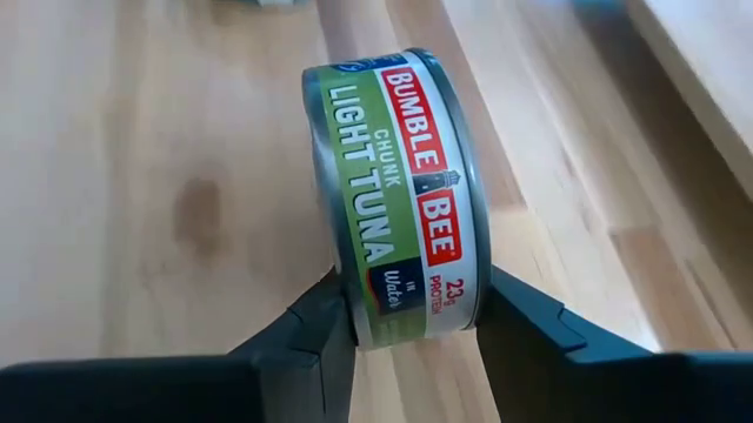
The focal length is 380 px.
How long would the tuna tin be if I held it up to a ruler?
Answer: 0.070 metres.
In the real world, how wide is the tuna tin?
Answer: 0.033 metres.
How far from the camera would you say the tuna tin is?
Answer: 0.079 metres.
